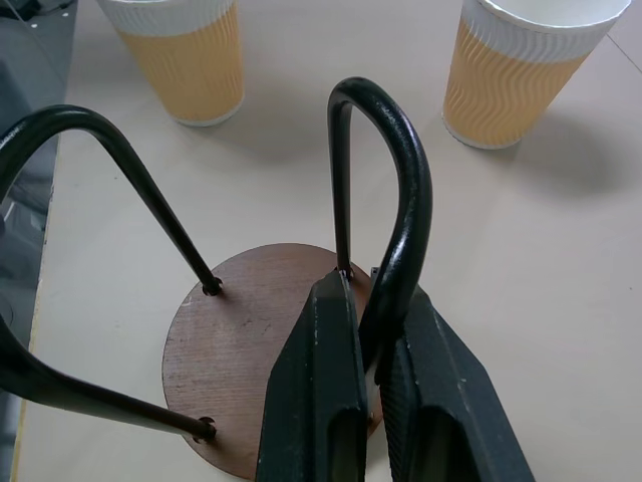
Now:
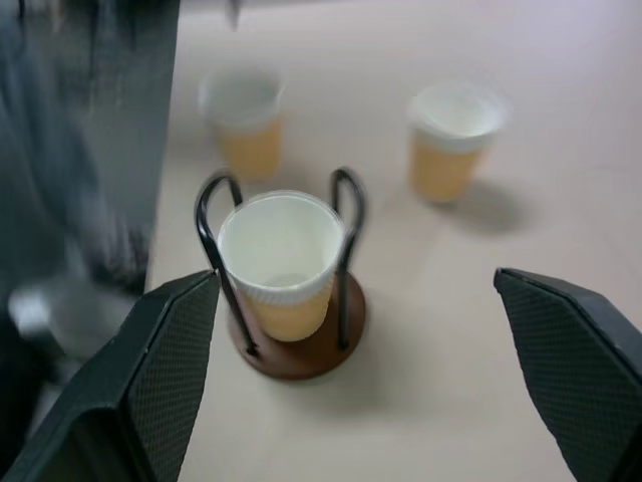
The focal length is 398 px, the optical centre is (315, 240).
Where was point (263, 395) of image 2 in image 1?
out of view
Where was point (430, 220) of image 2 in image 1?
[482, 175]
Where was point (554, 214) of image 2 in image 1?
out of view
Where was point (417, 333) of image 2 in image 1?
hidden
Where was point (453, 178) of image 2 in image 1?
[522, 106]
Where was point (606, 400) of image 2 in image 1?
on the gripper
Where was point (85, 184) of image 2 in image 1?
hidden
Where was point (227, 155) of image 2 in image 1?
[156, 76]
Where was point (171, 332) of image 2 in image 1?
on the gripper
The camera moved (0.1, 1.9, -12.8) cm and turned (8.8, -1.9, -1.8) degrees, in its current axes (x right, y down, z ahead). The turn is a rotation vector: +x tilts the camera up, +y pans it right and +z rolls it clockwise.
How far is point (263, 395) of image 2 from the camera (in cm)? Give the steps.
In image 1: out of view, so can't triangulate
Depth by eye ≈ 26.7 cm
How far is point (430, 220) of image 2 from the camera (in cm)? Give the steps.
In image 1: (482, 175)
Lens distortion: small
With the camera's turn undone = (482, 175) rotated by (-8.8, 1.9, 1.8) degrees = (497, 242)
Disparity in x = 497 - 430 = 67 px
Pixels from centre = 497 - 315 = 182 px
Depth = (focal length × move right - pixels from centre × move ahead) / disparity = (398 × 0.1 - 182 × (-12.8)) / 67 = (39.8 - (-2329.6)) / 67 = 2369.4 / 67 = 35.4 cm
